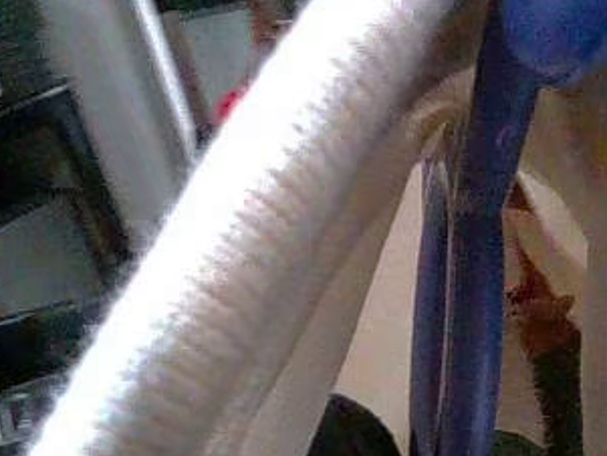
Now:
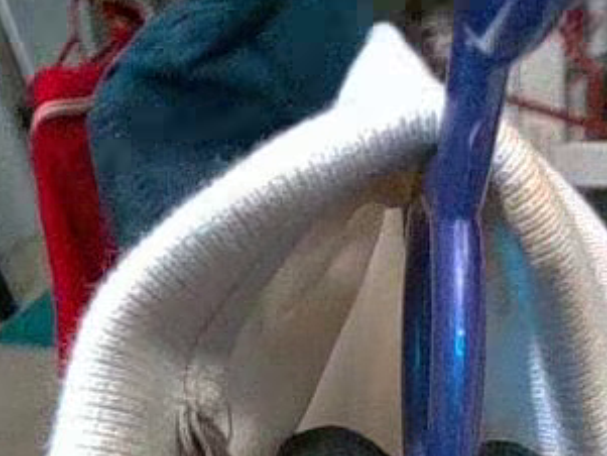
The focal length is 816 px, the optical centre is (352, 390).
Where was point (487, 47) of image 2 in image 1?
on the gripper
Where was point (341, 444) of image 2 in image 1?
on the gripper
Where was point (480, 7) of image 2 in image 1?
on the gripper
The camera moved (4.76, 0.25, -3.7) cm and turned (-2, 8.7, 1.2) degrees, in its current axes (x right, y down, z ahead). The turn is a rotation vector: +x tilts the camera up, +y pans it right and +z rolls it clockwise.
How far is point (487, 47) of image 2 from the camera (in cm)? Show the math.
Match in image 1: it moves with the camera, so can't triangulate
Estimated depth ≈ 6.8 cm
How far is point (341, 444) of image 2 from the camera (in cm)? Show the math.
Match in image 1: it moves with the camera, so can't triangulate
Estimated depth ≈ 9.2 cm
